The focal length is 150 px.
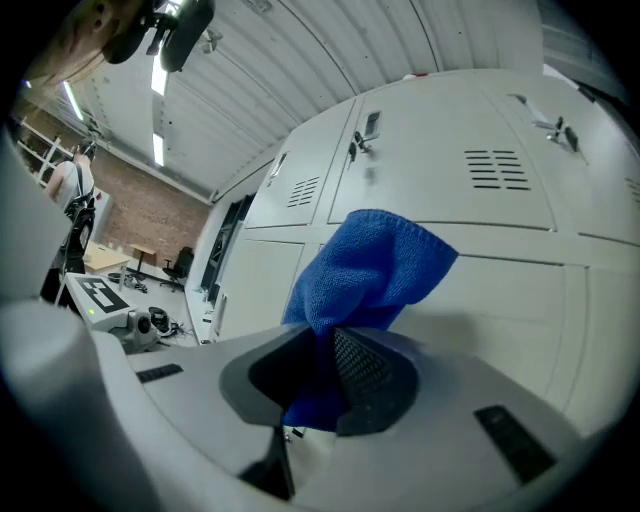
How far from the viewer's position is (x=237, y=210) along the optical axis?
3294 millimetres

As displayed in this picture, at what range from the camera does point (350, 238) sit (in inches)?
3.77

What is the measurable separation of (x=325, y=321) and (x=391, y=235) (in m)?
0.070

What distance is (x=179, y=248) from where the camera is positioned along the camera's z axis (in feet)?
10.891

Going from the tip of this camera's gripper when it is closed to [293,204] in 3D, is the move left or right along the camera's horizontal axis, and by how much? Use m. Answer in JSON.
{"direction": "left", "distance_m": 0.045}

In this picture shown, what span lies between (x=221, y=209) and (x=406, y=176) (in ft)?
14.358

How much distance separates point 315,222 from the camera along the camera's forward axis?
0.738 ft

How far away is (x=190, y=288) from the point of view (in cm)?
299.9

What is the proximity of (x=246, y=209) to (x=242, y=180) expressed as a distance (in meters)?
0.639

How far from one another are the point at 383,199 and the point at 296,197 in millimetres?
174

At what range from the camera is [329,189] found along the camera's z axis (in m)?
0.232

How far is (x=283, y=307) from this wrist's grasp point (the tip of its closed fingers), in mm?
111

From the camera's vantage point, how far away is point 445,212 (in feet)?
0.393

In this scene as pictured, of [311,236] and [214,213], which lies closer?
[311,236]

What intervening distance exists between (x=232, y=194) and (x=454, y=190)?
159.60 inches

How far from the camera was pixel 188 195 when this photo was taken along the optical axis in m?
3.325

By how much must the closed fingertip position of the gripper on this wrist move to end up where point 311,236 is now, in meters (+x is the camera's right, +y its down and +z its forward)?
(-0.006, -0.076, 0.113)

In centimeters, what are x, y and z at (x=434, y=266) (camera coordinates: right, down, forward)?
(6.9, 0.9, 7.9)

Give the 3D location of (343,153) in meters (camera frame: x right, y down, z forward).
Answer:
(0.042, -0.180, 0.247)

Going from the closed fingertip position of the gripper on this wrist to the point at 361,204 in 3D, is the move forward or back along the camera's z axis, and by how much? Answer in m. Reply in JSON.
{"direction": "forward", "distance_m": 0.078}

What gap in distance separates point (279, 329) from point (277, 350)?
0.026 metres

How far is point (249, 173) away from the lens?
234.8 centimetres

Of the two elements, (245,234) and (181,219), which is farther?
(181,219)

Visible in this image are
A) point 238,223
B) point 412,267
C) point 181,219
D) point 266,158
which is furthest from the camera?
point 181,219

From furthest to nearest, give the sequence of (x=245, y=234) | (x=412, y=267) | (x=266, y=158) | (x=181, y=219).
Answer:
(x=181, y=219)
(x=266, y=158)
(x=245, y=234)
(x=412, y=267)

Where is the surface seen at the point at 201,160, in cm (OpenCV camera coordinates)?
(-248.8, -191.3, 238.1)

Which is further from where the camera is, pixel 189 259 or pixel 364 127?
pixel 189 259
